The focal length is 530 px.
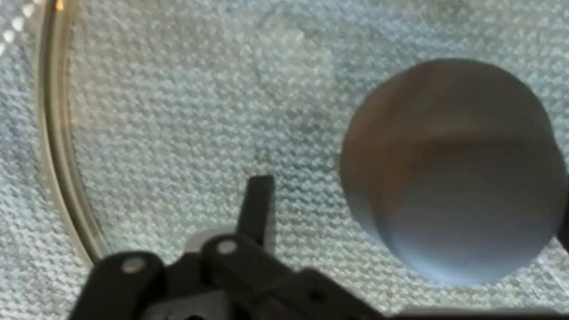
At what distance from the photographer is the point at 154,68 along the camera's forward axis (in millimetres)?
179

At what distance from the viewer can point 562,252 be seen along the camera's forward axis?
7.82 inches

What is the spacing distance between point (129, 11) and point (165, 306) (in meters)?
0.103

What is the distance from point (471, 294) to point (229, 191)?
0.103 m

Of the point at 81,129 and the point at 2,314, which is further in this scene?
the point at 2,314

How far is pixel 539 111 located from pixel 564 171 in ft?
0.060

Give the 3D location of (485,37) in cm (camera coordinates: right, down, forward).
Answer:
(6.7, -4.1, 17.0)

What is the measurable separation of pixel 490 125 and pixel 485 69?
21 millimetres

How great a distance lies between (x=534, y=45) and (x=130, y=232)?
15.8 cm

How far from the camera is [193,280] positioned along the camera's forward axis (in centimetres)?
11.4

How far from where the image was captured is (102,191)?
0.645 ft

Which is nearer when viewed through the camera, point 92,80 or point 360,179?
point 360,179

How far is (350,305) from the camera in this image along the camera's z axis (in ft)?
0.294

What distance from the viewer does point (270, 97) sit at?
181 millimetres

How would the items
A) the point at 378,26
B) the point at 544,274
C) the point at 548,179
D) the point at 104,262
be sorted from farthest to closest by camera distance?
the point at 544,274
the point at 378,26
the point at 548,179
the point at 104,262

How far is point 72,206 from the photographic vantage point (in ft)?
0.645

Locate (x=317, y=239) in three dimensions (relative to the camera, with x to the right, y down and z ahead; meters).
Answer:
(0.013, 0.030, 0.200)

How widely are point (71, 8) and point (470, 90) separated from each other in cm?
12.7

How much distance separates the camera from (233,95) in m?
0.181

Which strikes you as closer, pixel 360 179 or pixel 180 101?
pixel 360 179

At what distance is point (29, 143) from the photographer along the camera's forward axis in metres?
0.192

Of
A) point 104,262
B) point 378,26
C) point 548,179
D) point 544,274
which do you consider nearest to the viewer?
point 104,262

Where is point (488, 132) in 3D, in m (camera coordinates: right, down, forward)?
(0.051, -0.007, 0.129)
